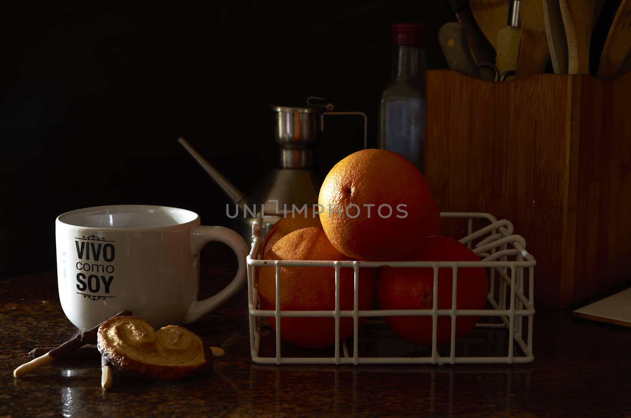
From the image, the width of the orange seen at column 377, row 206 is estimated at 3.2 inches.
From the image, the width of the orange in basket seen at column 312, row 289 is estimated at 3.2 inches.
In the comparison between the glass bottle seen at column 406, row 96 and the white wire basket seen at column 375, row 331, the closer to the camera is the white wire basket.
The longest visible dimension of the white ceramic mug seen at column 138, row 263 is 5.2 inches.
